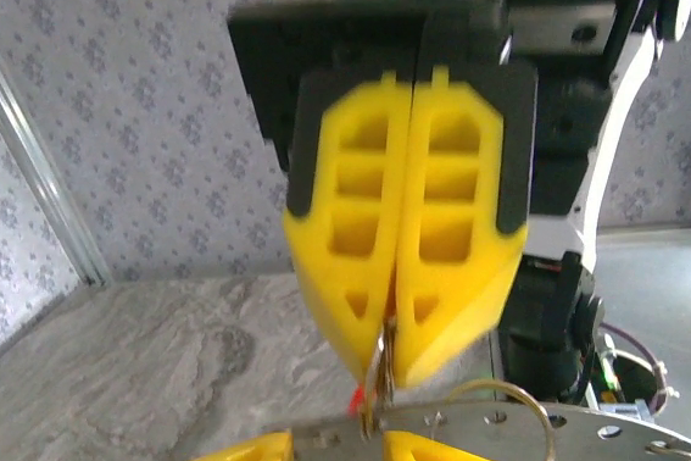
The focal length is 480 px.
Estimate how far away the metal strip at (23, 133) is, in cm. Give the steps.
Physical span ~ 5.3 cm
Opposite edges: (6, 143), (35, 127)
Apparent span = sqrt((35 - 6)**2 + (143 - 127)**2) = 33 px
Distance = focal length * physical span / apparent span = 480 * 5.3 / 33 = 77.1 cm
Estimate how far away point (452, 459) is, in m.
0.08
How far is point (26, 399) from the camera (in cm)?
61.6
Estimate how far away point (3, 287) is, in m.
0.77
